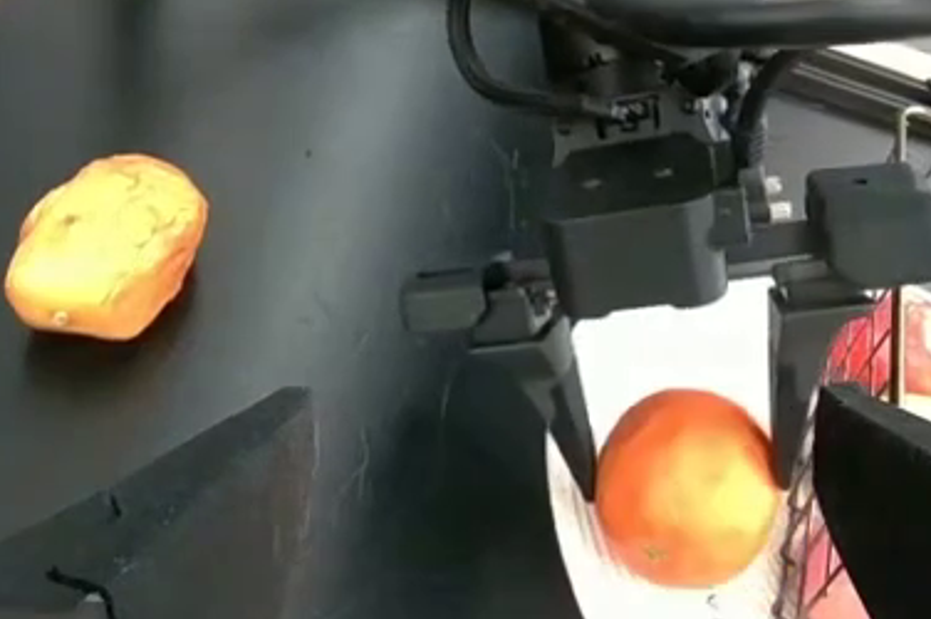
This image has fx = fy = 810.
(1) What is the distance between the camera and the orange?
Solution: 0.280 metres
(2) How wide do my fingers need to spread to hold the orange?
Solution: 0.065 metres
